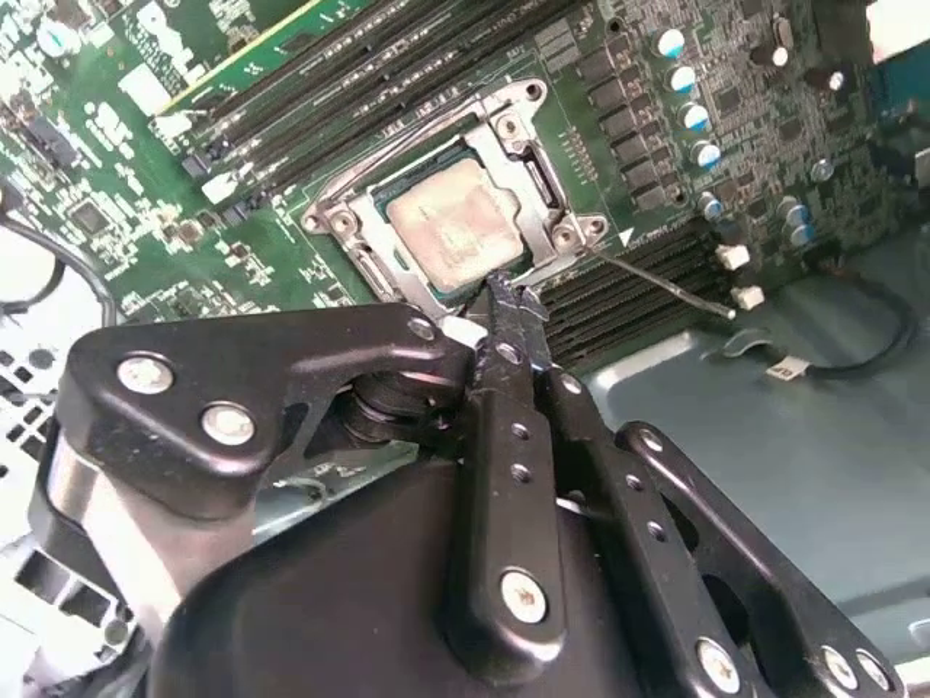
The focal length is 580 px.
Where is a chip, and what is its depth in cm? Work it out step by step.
Location: (454, 218)
Endpoints: (413, 257), (510, 192)
Apparent size = sqrt((510 - 413)**2 + (257 - 192)**2) = 117 px
Real size ~ 4.3 cm
Depth = focal length * real size / apparent size = 580 * 4.3 / 117 = 21.3 cm
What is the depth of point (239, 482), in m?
0.07
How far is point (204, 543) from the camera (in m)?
0.07
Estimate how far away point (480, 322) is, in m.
0.15
